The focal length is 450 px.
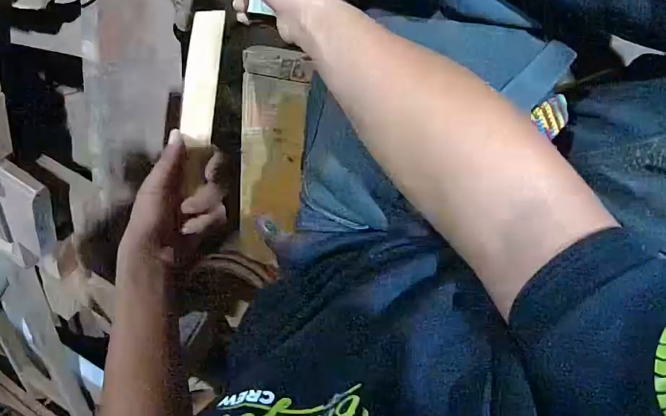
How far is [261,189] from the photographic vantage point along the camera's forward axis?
60.1 centimetres

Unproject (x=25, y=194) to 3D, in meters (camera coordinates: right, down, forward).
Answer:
(-0.395, -0.016, 0.475)

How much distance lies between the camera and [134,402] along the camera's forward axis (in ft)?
1.22

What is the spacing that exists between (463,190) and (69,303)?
0.92 metres

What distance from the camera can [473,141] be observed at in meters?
0.23

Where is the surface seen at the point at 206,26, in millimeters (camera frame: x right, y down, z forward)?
(-111, -163, 364)

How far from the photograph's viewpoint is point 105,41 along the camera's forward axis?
1.958 feet

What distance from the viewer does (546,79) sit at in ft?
0.93

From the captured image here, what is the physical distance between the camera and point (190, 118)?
384mm

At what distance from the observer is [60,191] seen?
28.81 inches

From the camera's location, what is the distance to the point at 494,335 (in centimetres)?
21.7

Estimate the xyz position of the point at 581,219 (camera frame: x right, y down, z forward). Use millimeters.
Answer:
(124, 6, 197)

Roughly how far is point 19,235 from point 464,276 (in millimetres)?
589

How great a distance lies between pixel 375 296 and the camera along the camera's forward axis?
0.868 ft
